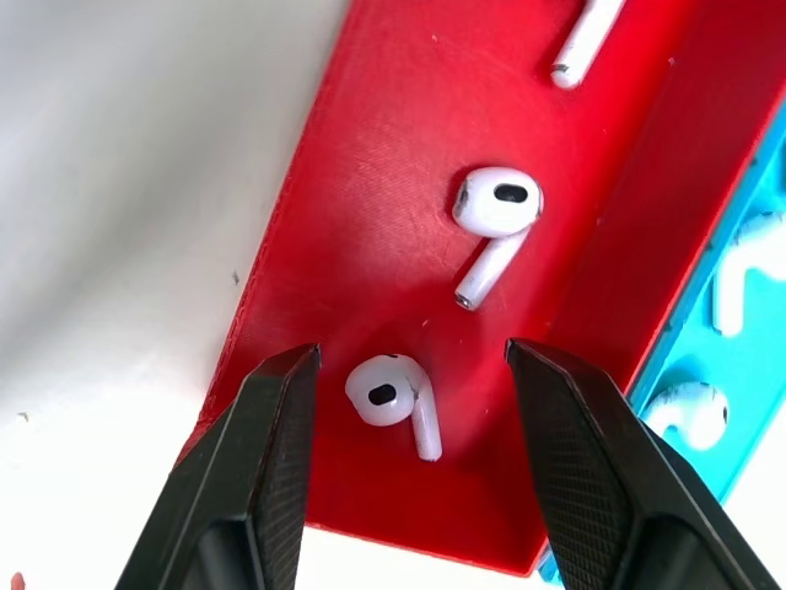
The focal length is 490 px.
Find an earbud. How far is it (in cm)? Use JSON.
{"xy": [388, 390], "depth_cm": 11.1}
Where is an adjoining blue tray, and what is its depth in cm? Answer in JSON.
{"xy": [746, 363], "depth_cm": 12.8}
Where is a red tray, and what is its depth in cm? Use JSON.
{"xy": [437, 91], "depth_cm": 10.2}
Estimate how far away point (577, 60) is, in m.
0.099
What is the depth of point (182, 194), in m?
0.103
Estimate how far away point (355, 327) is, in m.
0.112
